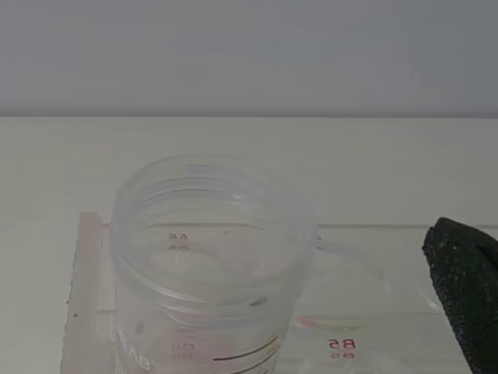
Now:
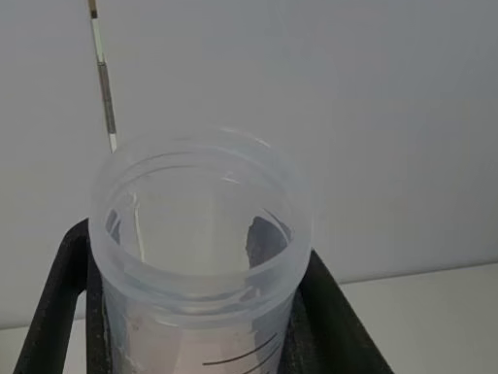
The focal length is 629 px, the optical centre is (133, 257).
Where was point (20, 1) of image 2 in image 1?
out of view
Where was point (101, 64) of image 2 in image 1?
out of view
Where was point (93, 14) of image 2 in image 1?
out of view
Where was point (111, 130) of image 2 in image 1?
out of view
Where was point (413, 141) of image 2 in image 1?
out of view
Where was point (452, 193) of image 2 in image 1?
out of view
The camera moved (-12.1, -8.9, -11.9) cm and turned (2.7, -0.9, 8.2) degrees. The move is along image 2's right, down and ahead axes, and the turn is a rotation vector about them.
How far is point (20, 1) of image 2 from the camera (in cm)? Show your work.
Match in image 1: out of view, so can't triangulate
Depth by eye ≈ 32.7 cm
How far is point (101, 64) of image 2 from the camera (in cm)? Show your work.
Match in image 1: out of view, so can't triangulate
Depth by eye ≈ 35.3 cm
